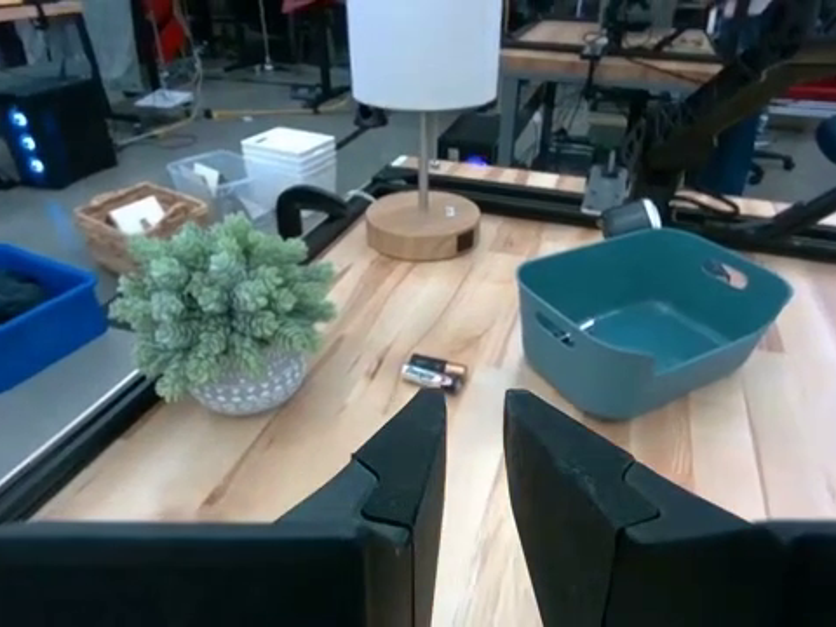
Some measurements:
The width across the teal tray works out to 220 millimeters.
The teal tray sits 557 millimeters from the camera.
